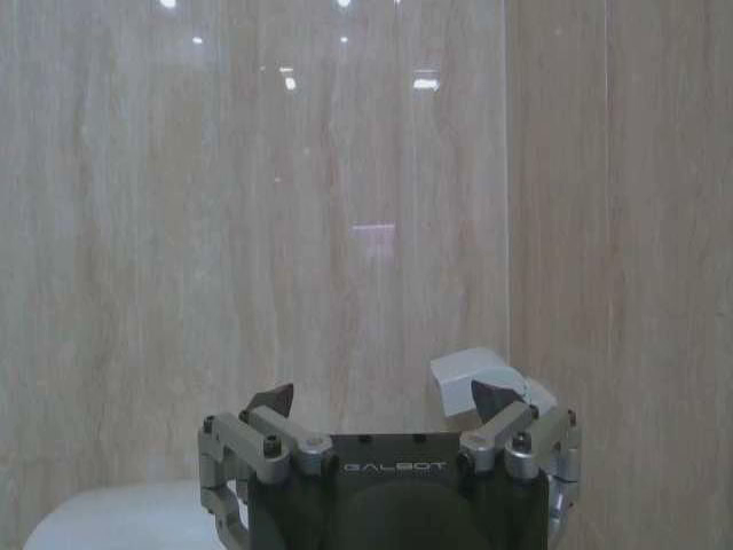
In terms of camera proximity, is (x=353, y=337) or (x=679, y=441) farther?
(x=353, y=337)

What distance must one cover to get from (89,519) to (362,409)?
36.9cm

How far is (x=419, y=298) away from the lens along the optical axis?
0.599 m

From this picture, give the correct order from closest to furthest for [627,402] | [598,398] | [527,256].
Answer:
[627,402] → [598,398] → [527,256]

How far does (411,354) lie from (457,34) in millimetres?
405

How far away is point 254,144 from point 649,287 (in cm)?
55.0

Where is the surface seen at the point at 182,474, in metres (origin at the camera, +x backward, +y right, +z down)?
(-0.592, -0.303, 0.236)

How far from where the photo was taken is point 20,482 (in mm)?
577

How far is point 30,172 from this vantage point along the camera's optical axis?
0.594 m

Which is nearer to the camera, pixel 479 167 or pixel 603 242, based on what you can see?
pixel 603 242

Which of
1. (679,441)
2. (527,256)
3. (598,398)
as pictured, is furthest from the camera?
(527,256)

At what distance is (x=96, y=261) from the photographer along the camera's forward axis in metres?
0.597

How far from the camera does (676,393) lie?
316mm

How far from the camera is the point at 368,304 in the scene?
599mm

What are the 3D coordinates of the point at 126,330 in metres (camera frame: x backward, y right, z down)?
(-0.597, -0.397, 0.062)

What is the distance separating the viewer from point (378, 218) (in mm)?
605

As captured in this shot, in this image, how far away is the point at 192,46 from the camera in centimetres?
60.4

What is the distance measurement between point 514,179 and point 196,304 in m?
0.543

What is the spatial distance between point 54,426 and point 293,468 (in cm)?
68.6

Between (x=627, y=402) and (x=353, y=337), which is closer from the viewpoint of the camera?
(x=627, y=402)

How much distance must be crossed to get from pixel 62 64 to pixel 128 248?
247 millimetres

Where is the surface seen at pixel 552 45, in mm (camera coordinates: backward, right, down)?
(-493, 244, -236)

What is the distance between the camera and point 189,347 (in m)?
0.599
